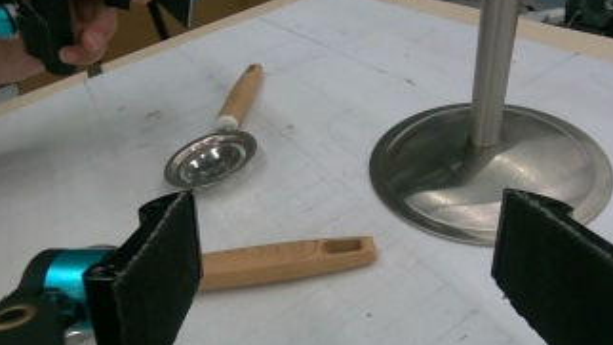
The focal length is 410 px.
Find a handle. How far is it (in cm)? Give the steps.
Pixel: (278, 262)
Edges: (284, 242), (289, 278)
Size in pixels = √((289 − 284)² + (278 − 242)²) = 36 px
Real size ≈ 2.0 cm
Depth = focal length × real size / size in pixels = 410 × 2.0 / 36 = 22.8 cm
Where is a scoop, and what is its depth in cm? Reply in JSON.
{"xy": [219, 153], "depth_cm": 32.3}
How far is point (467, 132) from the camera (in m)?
0.289
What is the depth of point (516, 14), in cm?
20.8
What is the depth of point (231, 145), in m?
0.328
